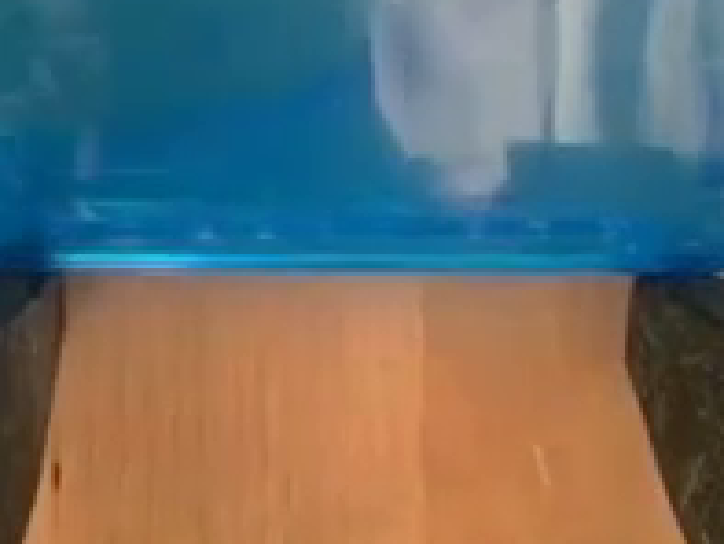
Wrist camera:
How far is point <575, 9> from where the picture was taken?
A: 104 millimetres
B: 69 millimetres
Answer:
A
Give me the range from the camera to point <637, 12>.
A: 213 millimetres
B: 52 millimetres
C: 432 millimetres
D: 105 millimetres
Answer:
D
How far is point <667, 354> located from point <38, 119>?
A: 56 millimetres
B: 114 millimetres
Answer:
A
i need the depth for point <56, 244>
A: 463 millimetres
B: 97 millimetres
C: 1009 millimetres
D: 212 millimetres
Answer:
B
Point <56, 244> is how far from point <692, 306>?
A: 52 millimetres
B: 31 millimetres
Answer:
A
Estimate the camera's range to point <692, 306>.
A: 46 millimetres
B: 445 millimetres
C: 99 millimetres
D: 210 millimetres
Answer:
C
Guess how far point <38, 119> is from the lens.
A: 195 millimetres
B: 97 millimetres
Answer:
B
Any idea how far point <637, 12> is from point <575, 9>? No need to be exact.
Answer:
6 millimetres
